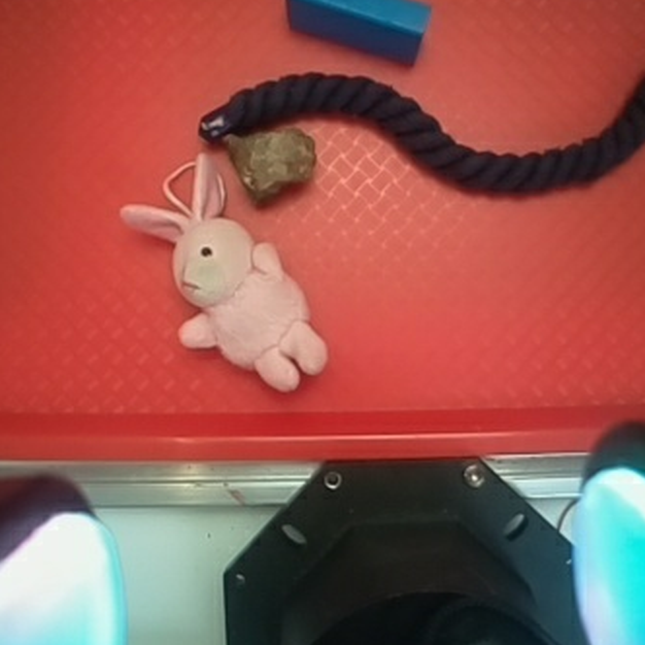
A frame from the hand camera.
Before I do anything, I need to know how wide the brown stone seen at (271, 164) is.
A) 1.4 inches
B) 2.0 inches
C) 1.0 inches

A

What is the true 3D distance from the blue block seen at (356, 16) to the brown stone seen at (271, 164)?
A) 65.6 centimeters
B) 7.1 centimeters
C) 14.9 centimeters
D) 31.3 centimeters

B

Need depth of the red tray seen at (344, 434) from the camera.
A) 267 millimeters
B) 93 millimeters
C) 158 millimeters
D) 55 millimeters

A

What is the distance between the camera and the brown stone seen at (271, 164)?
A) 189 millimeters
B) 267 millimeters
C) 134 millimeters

B

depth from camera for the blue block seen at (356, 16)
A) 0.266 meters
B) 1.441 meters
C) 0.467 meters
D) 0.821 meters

A

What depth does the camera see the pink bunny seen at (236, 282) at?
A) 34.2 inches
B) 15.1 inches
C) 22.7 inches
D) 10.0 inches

D

